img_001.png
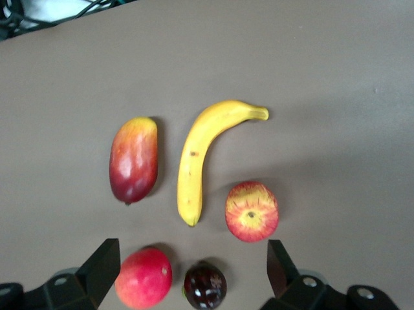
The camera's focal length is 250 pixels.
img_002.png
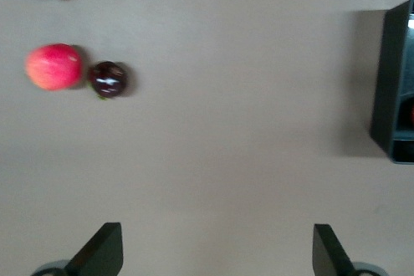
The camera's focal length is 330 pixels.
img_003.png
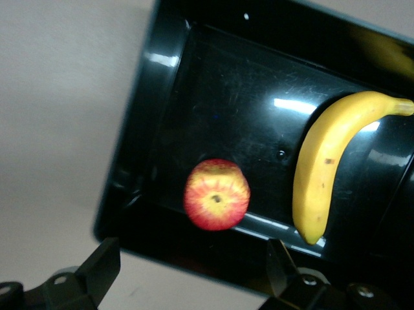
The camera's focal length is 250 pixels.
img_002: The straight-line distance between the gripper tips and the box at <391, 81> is 421 mm.
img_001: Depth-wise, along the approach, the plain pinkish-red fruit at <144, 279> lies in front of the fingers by 156 mm.
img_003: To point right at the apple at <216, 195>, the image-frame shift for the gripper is up.
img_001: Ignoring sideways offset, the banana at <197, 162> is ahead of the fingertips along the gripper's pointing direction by 169 mm.
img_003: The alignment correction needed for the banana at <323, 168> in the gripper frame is 130 mm to the right and 42 mm up.
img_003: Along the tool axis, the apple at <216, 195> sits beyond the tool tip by 81 mm.
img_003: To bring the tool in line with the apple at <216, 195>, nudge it right.
